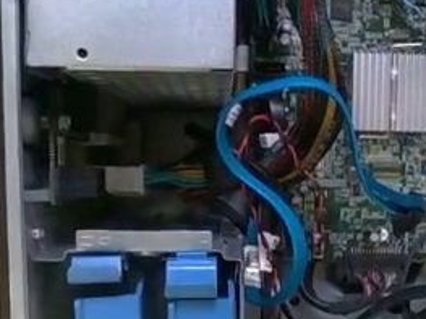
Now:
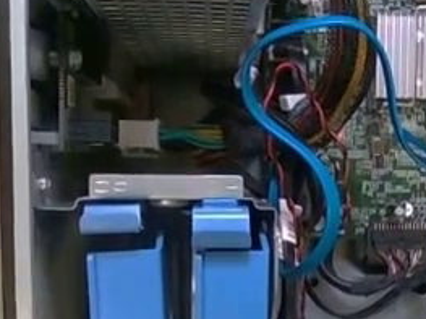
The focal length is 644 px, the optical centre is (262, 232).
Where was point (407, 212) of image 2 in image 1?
[382, 237]
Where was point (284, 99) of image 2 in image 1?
[263, 137]
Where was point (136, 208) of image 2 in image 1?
[118, 259]
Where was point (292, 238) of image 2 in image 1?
[268, 268]
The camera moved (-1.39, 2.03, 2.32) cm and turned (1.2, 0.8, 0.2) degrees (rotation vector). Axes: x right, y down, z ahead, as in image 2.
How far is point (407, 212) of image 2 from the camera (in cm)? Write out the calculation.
Match in image 1: (382, 237)
Lens distortion: small
Corrected for the turn = (382, 237) rotated by (-1.2, -0.8, -0.2) degrees = (373, 250)
Shift in y = 250 - 212 = 38 px
Pixels from centre = 250 - 232 = 18 px
Depth = (focal length · move down - pixels from centre · move ahead) / shift = (644 · 2.03 - 18 · 2.32) / 38 = (1307.32 - 41.76) / 38 = 1265.56 / 38 = 33.3 cm
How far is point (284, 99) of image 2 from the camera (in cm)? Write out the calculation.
Match in image 1: (263, 137)
Lens distortion: small
Corrected for the turn = (263, 137) rotated by (-1.2, -0.8, -0.2) degrees = (254, 151)
Shift in y = 151 - 99 = 52 px
Pixels from centre = 151 - 232 = -81 px
Depth = (focal length · move down - pixels from centre · move ahead) / shift = (644 · 2.03 - (-81) · 2.32) / 52 = (1307.32 - (-187.92)) / 52 = 1495.24 / 52 = 28.8 cm
